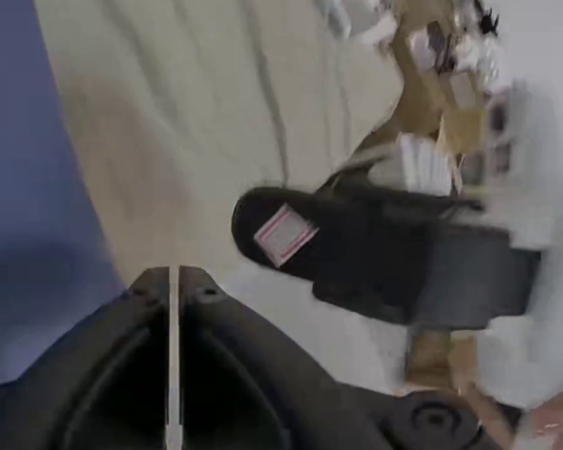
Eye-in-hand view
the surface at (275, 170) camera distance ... 29.7 cm
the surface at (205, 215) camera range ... 22.0 cm
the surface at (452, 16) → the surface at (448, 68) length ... 71.9 cm
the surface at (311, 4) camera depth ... 50.3 cm
